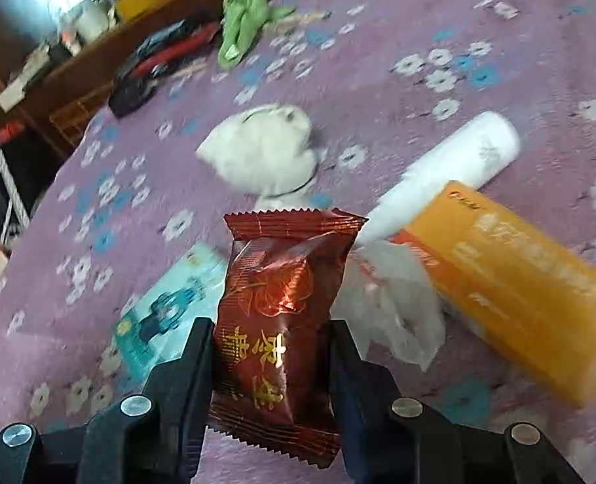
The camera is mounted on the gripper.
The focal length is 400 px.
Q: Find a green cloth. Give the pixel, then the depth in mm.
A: x=245, y=17, 460 mm
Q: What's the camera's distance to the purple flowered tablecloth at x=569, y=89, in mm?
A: 199 mm.
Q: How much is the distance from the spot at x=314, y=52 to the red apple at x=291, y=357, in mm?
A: Not visible.
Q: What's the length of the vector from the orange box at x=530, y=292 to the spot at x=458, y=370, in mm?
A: 41 mm.
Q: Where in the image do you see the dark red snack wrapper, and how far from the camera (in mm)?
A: x=281, y=331, 100 mm
